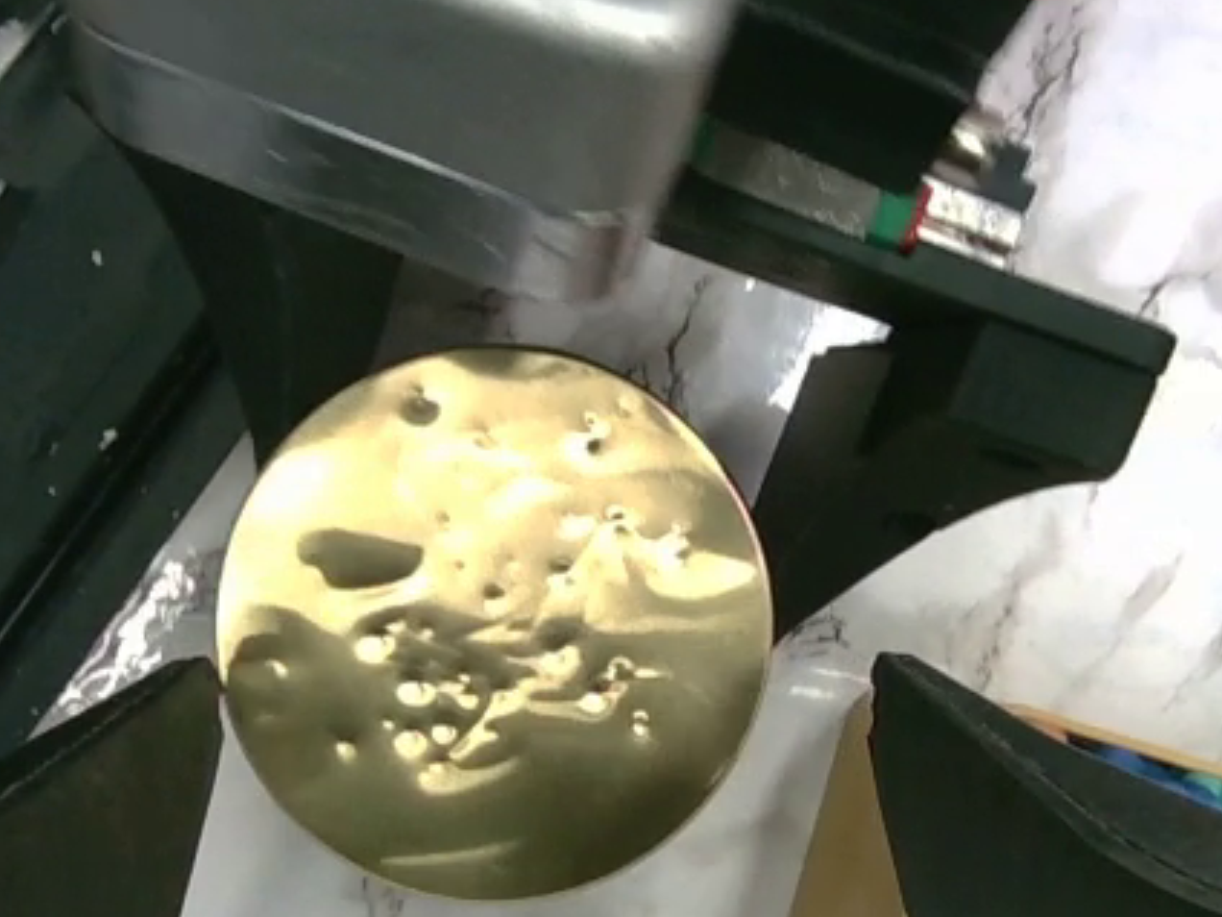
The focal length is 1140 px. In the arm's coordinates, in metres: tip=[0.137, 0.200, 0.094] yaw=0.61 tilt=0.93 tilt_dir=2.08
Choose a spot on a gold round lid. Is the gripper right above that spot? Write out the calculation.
Gold round lid: at (497, 618)
Spot straight below the gripper: (528, 678)
Gap right in the picture ≈ -0.005 m
Gap up in the picture ≈ 0.009 m
Picture right, in the arm's axes = (cos(yaw), sin(yaw)) = (cos(0.61), sin(0.61)) = (0.820, 0.573)
Picture up, in the arm's axes = (-sin(yaw), cos(yaw)) = (-0.573, 0.820)
Move = gap right × picture right + gap up × picture up = -0.005 × (0.820, 0.573) + 0.009 × (-0.573, 0.820) = (-0.009, 0.005) m
New position = tip + move = (0.137, 0.200) + (-0.009, 0.005) = (0.128, 0.205) m
Distance to move = √((-0.009)² + 0.005²) = 0.010 m
Lined up (within 0.02 m)? 0.010 < 0.02, so yes
